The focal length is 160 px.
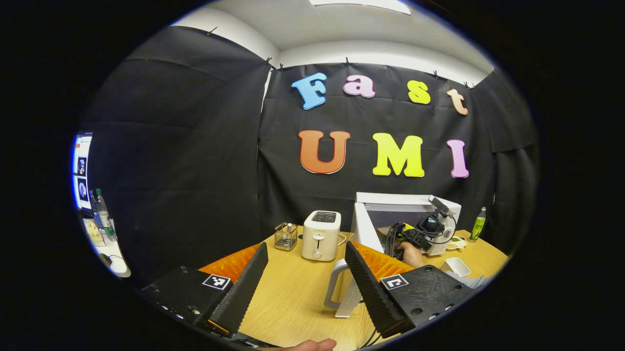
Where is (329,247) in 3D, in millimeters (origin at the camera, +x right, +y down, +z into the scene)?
(59, 258, 459)

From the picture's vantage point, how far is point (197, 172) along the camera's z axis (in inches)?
23.43

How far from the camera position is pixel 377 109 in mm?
838

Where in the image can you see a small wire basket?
(285, 235)

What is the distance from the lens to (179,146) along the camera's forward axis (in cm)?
50.8

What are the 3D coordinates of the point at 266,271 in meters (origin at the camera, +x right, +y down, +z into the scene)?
(-0.135, 0.323, 0.384)

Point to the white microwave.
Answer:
(407, 201)

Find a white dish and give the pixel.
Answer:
(458, 266)

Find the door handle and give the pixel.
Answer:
[333, 287]

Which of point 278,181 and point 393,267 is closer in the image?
point 393,267

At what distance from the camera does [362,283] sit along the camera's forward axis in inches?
3.30

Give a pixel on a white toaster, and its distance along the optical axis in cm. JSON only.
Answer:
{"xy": [321, 235], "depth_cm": 45.5}

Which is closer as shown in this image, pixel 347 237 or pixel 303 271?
pixel 303 271

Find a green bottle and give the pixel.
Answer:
[478,228]

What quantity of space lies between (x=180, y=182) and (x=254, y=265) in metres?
0.70

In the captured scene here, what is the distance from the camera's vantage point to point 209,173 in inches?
25.53

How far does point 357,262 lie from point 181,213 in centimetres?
77.1

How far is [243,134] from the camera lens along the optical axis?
0.79 metres

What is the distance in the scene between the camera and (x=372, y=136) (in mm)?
847

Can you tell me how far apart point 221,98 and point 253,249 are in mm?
879

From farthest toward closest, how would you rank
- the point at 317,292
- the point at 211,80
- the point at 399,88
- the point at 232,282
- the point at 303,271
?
the point at 399,88 > the point at 211,80 > the point at 303,271 > the point at 317,292 > the point at 232,282

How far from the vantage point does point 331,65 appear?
896mm

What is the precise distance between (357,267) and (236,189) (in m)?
0.81
